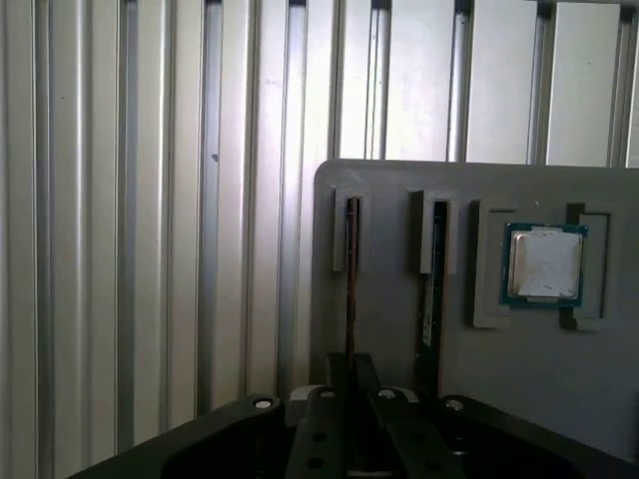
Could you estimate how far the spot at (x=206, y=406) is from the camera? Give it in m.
Roughly 0.196 meters.
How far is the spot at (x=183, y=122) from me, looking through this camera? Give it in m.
Roughly 0.187 meters.
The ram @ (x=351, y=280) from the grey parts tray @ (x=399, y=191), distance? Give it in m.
Roughly 0.047 meters.
